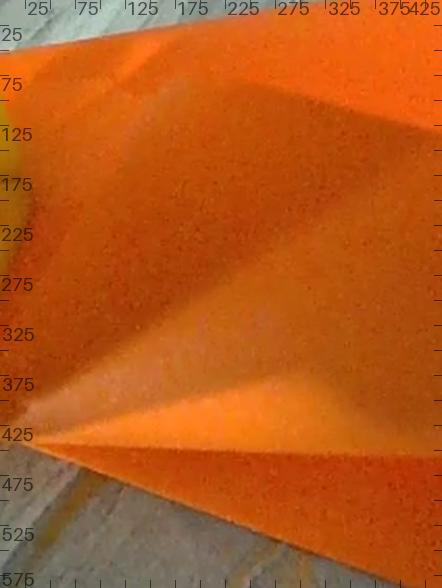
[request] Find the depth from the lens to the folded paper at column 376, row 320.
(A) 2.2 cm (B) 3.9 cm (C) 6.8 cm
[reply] C
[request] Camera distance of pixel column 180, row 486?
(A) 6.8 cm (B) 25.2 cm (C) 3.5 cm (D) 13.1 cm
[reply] A
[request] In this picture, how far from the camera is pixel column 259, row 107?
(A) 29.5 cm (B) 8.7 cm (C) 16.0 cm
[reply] B
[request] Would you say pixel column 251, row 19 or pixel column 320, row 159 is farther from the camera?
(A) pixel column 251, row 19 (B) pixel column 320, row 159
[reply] A
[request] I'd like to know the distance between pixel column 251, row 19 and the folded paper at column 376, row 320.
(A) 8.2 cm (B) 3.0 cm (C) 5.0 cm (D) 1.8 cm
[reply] C
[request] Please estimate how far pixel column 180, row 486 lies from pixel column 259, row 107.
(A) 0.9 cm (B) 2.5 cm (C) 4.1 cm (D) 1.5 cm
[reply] C
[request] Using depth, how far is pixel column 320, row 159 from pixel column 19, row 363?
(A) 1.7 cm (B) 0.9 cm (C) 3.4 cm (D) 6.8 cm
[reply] C
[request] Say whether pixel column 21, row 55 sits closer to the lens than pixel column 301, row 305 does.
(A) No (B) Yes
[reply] A
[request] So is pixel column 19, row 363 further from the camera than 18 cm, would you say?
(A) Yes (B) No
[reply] B
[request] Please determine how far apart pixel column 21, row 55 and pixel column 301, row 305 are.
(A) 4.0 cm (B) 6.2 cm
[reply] B
